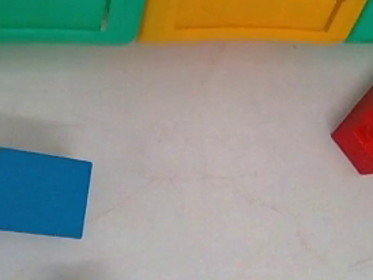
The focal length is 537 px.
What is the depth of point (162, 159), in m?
0.27
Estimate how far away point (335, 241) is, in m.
0.30
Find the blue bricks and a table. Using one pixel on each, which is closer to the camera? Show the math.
Blue bricks: at (31, 193), depth ≈ 21.0 cm
Table: at (260, 246), depth ≈ 28.4 cm
Depths: 21.0 < 28.4
Closer: blue bricks
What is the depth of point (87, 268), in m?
0.24
